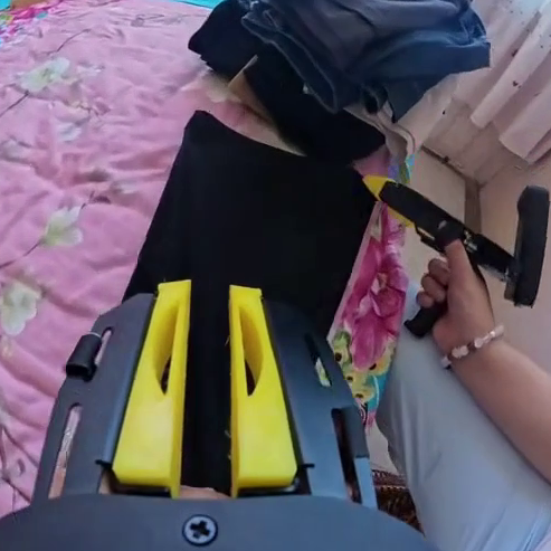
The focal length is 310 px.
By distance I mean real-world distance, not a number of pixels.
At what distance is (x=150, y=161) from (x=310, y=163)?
21.4cm

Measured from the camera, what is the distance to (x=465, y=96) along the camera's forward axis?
1.24 metres

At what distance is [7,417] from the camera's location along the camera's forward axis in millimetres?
216

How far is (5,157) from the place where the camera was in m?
0.32

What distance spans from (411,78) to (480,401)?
0.39 m

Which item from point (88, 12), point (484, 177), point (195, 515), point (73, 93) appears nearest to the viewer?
point (195, 515)

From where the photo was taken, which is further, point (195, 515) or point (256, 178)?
point (256, 178)

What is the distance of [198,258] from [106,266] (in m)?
0.10

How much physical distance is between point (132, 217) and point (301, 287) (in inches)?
8.25

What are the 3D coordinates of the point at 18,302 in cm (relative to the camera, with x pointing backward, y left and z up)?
(-25.9, 27.0, -2.8)

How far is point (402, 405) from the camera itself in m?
0.39

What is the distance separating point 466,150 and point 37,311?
1.95 metres

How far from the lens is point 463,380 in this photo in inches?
13.58

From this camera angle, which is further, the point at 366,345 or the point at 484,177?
the point at 484,177

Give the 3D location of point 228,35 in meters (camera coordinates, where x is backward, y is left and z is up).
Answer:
(-0.407, 0.056, 0.376)

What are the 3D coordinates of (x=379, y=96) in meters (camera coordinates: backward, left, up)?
(-0.338, -0.132, 0.210)

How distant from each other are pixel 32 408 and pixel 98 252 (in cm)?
18.1

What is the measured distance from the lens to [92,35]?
46.7 centimetres

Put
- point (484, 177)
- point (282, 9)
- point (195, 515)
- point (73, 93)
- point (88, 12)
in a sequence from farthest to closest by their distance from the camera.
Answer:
1. point (484, 177)
2. point (88, 12)
3. point (73, 93)
4. point (282, 9)
5. point (195, 515)

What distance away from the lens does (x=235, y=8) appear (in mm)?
388

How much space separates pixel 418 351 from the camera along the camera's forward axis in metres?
0.39

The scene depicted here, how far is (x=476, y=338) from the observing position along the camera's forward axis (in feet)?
1.05

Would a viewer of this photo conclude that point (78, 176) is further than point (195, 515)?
Yes
